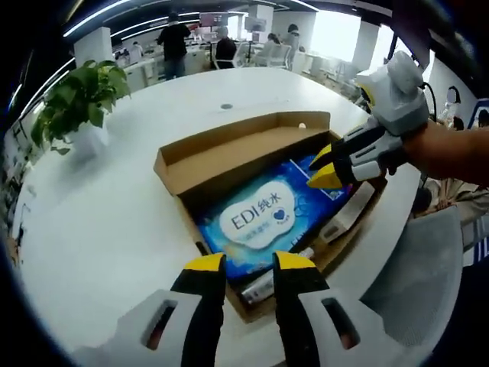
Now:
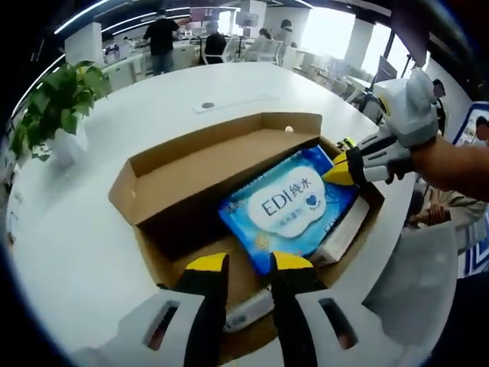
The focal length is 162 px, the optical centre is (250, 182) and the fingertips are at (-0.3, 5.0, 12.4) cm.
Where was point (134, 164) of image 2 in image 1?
[164, 153]
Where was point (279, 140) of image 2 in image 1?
[294, 134]
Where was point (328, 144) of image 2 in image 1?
[336, 137]
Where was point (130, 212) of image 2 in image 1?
[169, 187]
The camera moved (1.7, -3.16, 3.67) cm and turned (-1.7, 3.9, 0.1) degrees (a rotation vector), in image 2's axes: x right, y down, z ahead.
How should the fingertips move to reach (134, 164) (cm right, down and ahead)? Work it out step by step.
Match in image 1: (164, 153)
Lens distortion: large, but it mostly cancels out here
Corrected for the turn = (164, 153) rotated by (1.7, -3.9, -0.1) degrees = (149, 147)
Parallax in y = 147 - 164 = -17 px
Pixels from centre = 147 - 182 = -35 px
Depth = (focal length × move down - pixels from centre × move ahead) / parallax = (162 × (-3.16) - (-35) × 3.67) / (-17) = (-511.92 - (-128.45)) / (-17) = -383.47 / (-17) = 22.6 cm
Right of the camera ≈ -20.2 cm
Down from the camera ≈ -3.1 cm
From the fingertips = (right, down, depth) - fingertips = (-20.2, -3.1, 22.6) - (-0.3, 5.0, 12.4) = (-19.9, -8.1, 10.2) cm
Is that point where the fingertips would close? no
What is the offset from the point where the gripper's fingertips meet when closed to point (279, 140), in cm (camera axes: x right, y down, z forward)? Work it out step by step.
Match in image 1: (294, 134)
Lens distortion: too large to triangulate
Depth by eye ≈ 25.8 cm
Right of the camera ≈ 4.7 cm
Down from the camera ≈ -6.9 cm
From the fingertips = (right, down, depth) - fingertips = (4.7, -6.9, 25.8) - (-0.3, 5.0, 12.4) = (5.0, -11.9, 13.4) cm
Is that point where the fingertips would close? no
